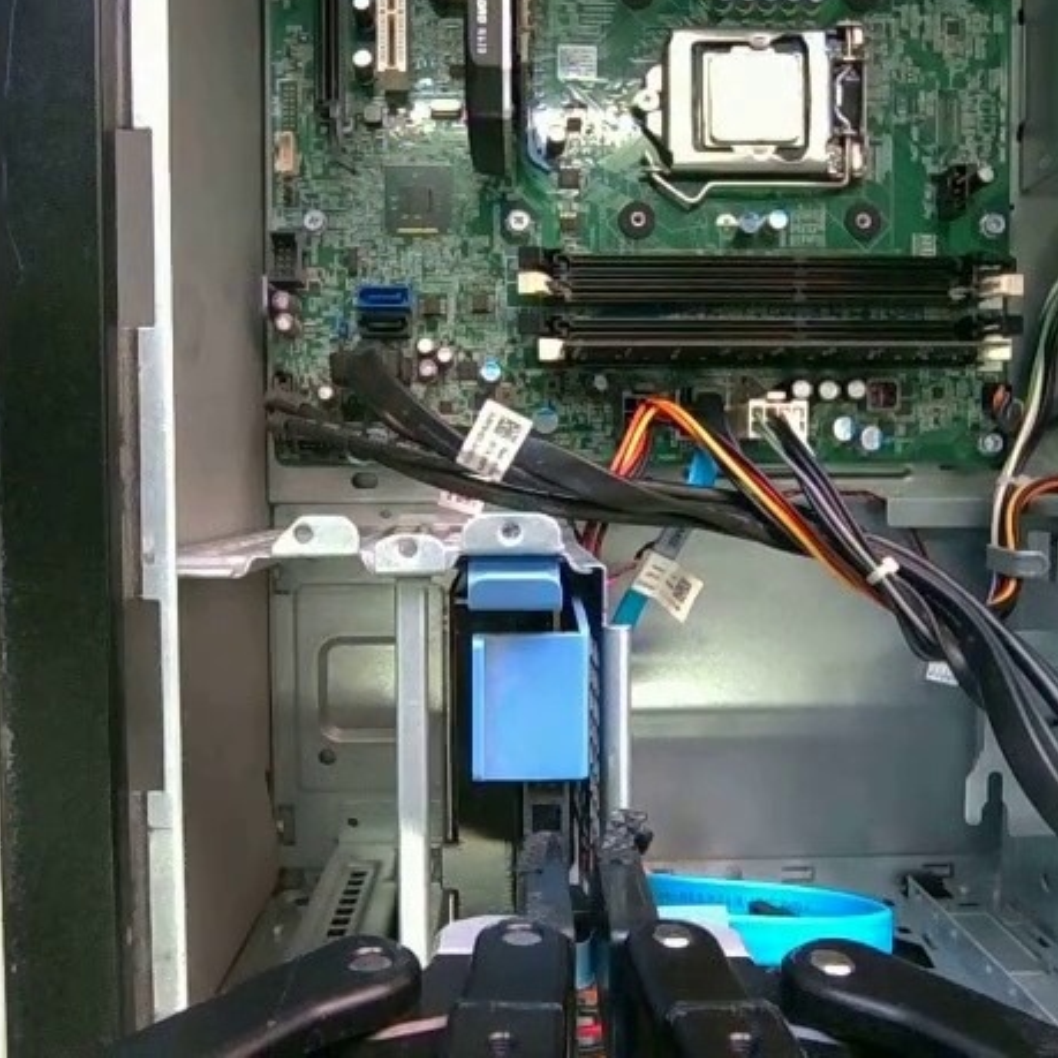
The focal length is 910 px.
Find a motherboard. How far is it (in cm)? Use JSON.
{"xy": [582, 183], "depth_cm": 29.8}
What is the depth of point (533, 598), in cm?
15.9
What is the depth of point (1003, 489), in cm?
29.2
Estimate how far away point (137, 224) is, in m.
0.15
